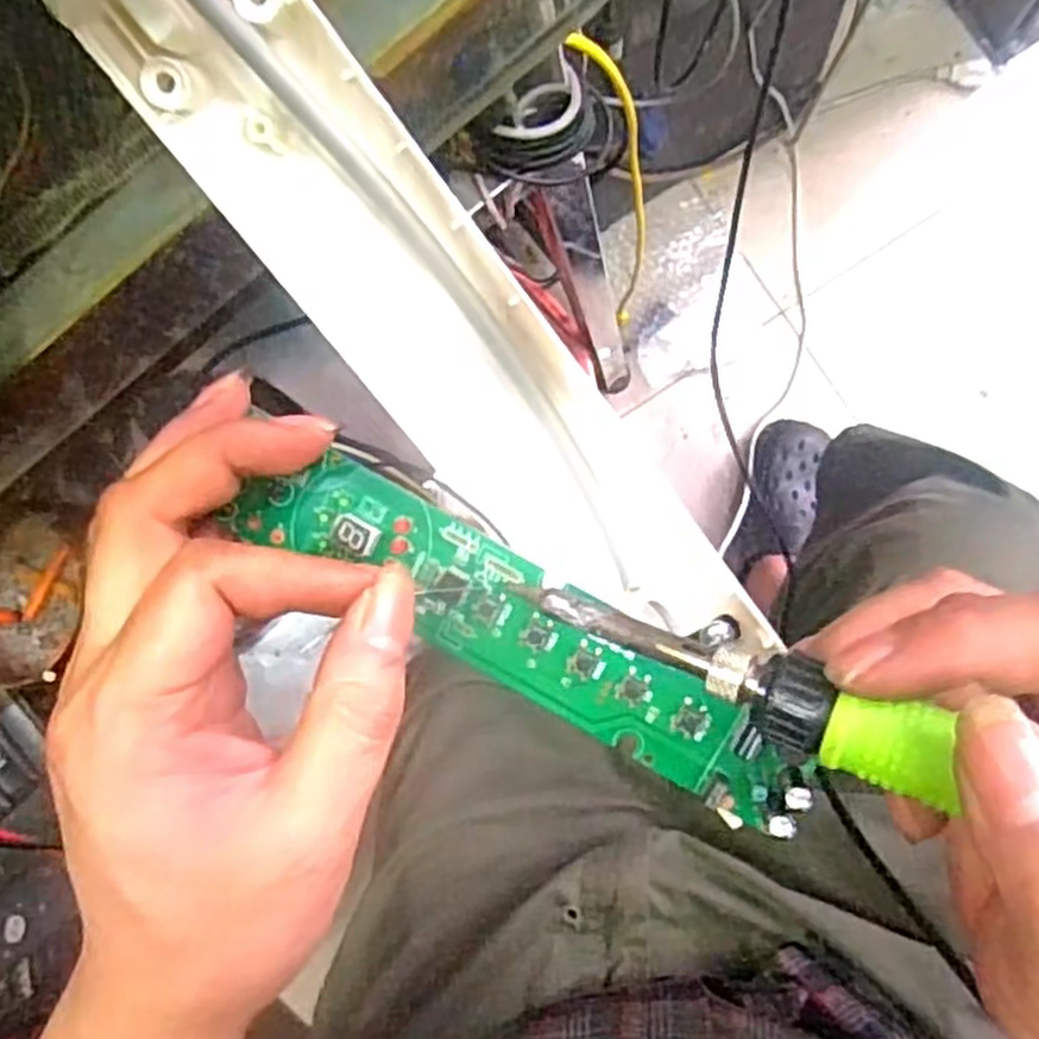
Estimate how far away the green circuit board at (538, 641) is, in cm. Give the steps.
Edge pixels: (251, 478), (811, 801)
Actual size ~ 17.5 cm
Size in pixels = sqrt((811 - 251)**2 + (801 - 478)**2) = 646 px
Focal length ~ 890 px
Depth = focal length * actual size / size in pixels = 890 * 17.5 / 646 = 24.1 cm
